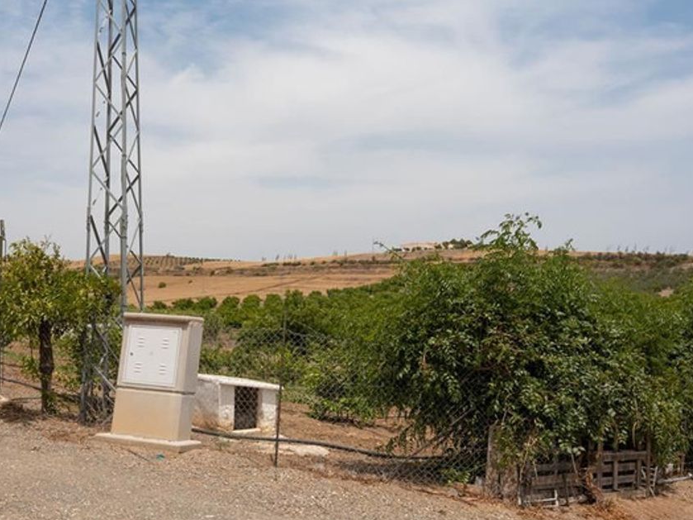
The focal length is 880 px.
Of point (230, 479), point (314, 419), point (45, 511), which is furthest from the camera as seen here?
point (314, 419)

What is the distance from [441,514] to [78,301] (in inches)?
213

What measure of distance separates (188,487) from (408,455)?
3.27 m

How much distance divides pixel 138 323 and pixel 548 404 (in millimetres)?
4869

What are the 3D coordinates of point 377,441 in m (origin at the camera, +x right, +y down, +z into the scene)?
(0.48, 2.92, 14.20)

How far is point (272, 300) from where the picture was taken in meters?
39.7

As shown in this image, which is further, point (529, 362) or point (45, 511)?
point (529, 362)

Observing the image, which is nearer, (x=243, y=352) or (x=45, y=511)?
(x=45, y=511)

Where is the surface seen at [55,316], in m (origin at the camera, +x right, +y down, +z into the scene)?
(-3.72, 0.72, 10.96)

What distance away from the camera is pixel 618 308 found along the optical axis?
10.8 metres

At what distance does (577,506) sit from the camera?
973 centimetres

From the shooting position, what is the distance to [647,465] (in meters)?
11.3

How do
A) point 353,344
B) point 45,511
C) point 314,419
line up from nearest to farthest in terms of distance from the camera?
1. point 45,511
2. point 353,344
3. point 314,419

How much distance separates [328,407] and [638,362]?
713 cm

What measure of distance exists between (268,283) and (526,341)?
189 ft

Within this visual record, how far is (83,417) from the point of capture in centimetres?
1149

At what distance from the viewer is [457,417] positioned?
9.87 m

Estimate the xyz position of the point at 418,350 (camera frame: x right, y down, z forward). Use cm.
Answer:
(76, 99, 967)

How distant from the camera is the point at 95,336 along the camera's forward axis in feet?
37.9

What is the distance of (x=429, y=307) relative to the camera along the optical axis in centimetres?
975

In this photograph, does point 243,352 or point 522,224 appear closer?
point 522,224

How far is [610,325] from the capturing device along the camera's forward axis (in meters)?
9.95

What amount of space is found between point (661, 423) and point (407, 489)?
3533 mm
